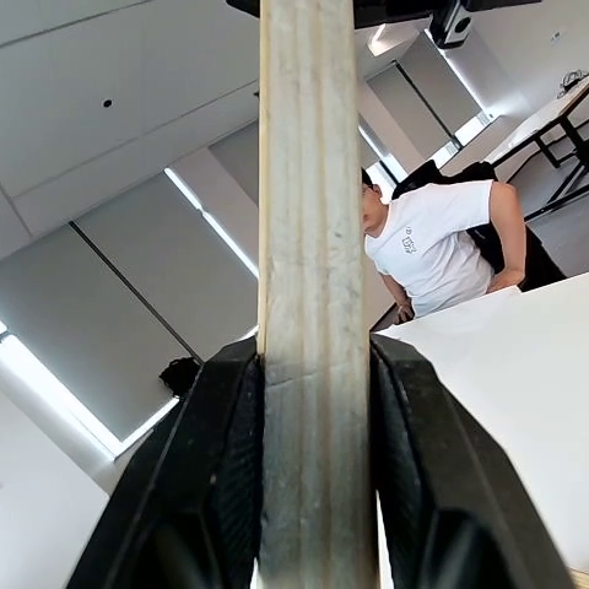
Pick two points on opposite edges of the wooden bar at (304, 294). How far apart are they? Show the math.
True size ~ 2.3 cm
Edges: (259, 295), (360, 293)
Apparent size = sqrt((360 - 259)**2 + (295 - 293)**2) = 101 px
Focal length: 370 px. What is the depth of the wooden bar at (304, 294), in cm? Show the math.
Distance = focal length * true size / apparent size = 370 * 2.3 / 101 = 8.4 cm
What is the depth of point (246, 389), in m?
0.069
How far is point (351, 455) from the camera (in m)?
0.074
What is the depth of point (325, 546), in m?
0.071
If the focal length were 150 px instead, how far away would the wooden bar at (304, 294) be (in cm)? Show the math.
Distance = focal length * true size / apparent size = 150 * 2.3 / 101 = 3.4 cm
